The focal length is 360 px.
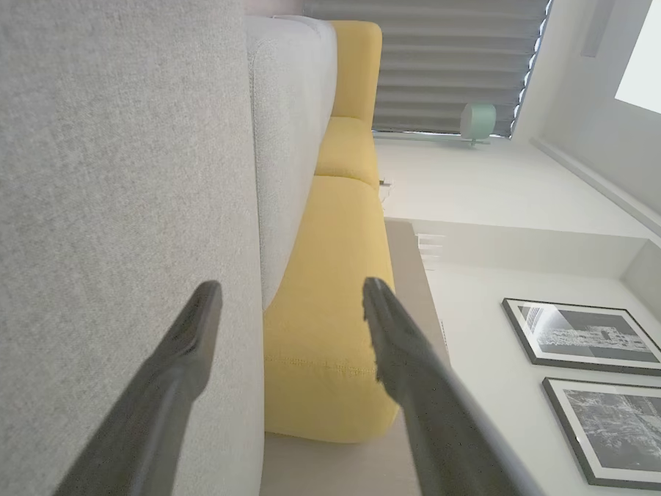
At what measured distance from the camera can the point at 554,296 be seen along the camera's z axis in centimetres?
203.8

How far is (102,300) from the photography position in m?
0.141

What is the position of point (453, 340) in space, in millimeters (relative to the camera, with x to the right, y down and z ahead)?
(554, 423, 1678)

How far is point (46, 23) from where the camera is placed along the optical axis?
4.05 inches

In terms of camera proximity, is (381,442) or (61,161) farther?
(381,442)

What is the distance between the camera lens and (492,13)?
3.225 metres

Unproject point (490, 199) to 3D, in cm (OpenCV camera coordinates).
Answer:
(101.9, -31.2, 242.9)

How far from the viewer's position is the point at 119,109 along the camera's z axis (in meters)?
0.142

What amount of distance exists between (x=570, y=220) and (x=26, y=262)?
8.533 feet

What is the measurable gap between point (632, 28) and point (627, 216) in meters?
1.431

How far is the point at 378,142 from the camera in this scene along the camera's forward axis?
3.407 m

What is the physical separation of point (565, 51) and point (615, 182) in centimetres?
142.2

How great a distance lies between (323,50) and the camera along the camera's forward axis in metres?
1.467

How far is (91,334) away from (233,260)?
0.177m

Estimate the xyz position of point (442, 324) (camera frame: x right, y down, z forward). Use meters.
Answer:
(0.531, 0.368, 1.768)

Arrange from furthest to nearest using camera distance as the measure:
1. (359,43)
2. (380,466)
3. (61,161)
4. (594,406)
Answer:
(359,43), (594,406), (380,466), (61,161)

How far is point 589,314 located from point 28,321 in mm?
2271

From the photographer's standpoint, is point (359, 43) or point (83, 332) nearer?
point (83, 332)

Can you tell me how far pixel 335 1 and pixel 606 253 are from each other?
2877 mm

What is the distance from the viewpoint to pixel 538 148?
3.560 meters

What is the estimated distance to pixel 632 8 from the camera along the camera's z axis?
105.63 inches

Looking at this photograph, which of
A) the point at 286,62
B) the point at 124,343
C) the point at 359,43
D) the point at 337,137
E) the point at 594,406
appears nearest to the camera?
the point at 124,343

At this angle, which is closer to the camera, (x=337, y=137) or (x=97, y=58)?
(x=97, y=58)
